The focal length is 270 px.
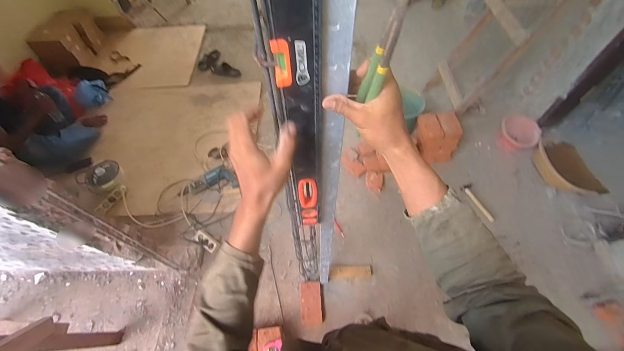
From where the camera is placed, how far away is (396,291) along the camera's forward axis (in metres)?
1.388

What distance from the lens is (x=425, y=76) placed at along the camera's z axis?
227.2cm

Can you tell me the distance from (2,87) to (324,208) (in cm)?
224.3

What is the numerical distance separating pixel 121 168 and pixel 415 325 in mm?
1933

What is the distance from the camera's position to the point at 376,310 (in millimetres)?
1339

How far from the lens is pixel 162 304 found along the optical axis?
4.408 feet

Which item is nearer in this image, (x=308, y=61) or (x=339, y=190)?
(x=308, y=61)

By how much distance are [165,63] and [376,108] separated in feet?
8.637

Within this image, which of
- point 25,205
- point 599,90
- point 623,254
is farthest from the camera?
point 599,90

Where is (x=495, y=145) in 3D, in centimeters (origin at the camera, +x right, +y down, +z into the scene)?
(124.2, -20.2, 179.8)

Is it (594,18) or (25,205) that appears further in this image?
(594,18)

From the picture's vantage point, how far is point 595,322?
1.323 metres

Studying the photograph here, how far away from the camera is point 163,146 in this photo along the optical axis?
186.1cm

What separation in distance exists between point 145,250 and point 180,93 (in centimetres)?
153.5

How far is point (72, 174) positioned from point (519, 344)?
7.499 feet

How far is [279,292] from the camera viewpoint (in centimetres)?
139.0

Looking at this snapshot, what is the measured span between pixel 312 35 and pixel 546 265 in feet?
6.127

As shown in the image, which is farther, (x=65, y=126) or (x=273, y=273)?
(x=65, y=126)

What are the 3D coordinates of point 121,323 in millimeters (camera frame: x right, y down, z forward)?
(-915, 715, 1287)

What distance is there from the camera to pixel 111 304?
1.329 metres

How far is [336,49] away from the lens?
1.064 ft

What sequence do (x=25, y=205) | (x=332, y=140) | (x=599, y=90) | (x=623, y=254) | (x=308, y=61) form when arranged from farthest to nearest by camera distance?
1. (x=599, y=90)
2. (x=623, y=254)
3. (x=25, y=205)
4. (x=332, y=140)
5. (x=308, y=61)

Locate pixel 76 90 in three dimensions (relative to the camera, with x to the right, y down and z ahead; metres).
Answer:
(-1.789, -0.650, 2.030)
